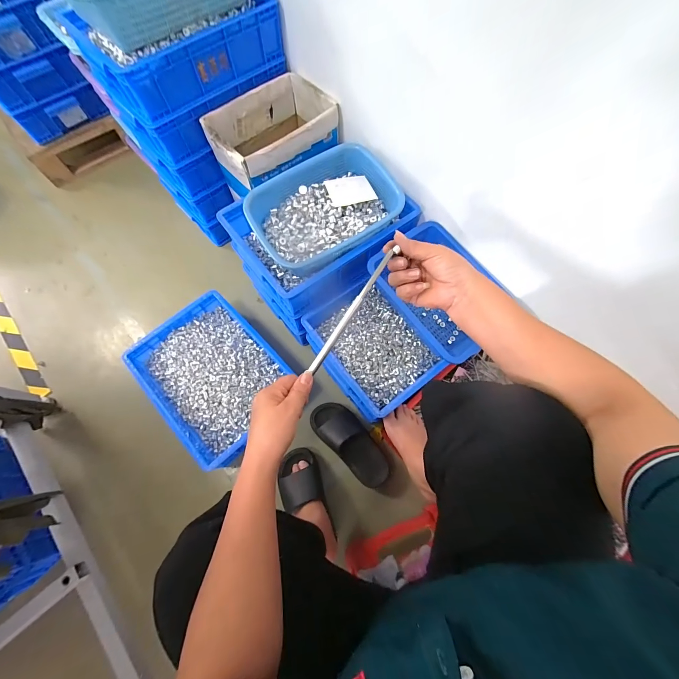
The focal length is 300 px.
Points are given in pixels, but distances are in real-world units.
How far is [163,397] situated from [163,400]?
0.012 metres

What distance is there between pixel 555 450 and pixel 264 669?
0.355 meters

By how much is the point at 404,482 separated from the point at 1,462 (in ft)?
2.996

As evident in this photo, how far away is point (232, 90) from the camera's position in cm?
75.6

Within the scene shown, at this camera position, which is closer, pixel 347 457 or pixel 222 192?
pixel 347 457

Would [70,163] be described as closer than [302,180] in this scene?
No

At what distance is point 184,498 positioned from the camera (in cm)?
83.0

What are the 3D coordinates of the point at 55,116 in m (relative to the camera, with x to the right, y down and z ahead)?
(-0.991, -0.779, 1.035)

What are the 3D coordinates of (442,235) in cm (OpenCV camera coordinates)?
(25.1, -25.4, 72.5)

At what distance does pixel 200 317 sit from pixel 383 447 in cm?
65.3

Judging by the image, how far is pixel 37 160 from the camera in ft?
3.529

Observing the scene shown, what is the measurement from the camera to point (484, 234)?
677 mm

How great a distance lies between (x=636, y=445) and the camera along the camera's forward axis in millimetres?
266

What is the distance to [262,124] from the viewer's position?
838mm

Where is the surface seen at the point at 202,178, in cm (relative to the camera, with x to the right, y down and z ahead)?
(-39.1, -46.0, 84.7)

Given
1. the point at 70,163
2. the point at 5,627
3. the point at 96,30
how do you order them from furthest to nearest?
the point at 70,163, the point at 96,30, the point at 5,627

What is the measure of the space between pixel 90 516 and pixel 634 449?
1078 mm

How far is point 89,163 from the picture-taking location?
1.195 metres

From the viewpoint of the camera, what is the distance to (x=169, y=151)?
75.1 cm

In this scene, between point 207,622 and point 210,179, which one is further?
point 210,179

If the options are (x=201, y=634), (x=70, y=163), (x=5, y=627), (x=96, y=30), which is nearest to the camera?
(x=201, y=634)

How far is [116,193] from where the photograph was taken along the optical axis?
4.134ft

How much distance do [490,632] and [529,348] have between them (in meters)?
0.256
